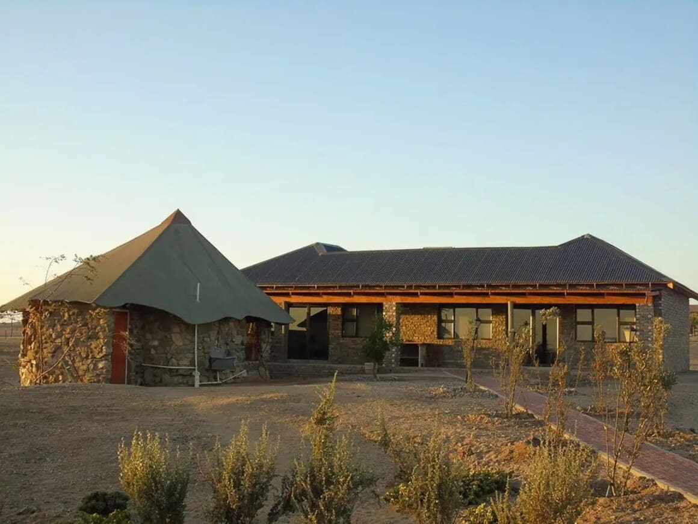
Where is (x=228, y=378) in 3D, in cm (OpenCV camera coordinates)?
(-316, 305, 1928)

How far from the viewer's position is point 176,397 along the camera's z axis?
14023 mm

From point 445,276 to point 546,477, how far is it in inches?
781

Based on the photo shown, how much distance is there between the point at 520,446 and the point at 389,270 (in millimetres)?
17438

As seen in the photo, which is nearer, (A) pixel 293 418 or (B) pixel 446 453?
(B) pixel 446 453

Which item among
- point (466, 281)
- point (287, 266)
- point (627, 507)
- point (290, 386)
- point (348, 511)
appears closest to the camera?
point (348, 511)

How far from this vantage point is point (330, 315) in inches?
1054

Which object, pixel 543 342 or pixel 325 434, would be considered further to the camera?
pixel 543 342

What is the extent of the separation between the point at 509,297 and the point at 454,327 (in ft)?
8.66

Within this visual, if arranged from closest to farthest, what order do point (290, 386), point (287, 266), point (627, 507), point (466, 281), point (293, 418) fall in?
point (627, 507) → point (293, 418) → point (290, 386) → point (466, 281) → point (287, 266)

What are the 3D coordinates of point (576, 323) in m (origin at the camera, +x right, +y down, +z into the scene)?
(7.39, 2.01, 23.94)

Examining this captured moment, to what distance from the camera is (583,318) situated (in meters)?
24.0

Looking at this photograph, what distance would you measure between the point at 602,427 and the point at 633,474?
331 centimetres

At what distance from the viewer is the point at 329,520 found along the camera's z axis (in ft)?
18.2

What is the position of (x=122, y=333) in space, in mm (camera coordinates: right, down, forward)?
(-5347, 1683, 17375)

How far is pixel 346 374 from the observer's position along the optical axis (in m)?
22.5

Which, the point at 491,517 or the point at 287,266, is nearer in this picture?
the point at 491,517

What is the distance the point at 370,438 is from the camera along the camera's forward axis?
10.3 m

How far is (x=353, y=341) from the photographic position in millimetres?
26266

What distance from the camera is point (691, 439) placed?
1094 centimetres

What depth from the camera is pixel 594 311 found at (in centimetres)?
2395

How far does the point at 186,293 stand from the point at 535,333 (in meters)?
12.2

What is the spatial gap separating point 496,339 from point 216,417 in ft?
47.7
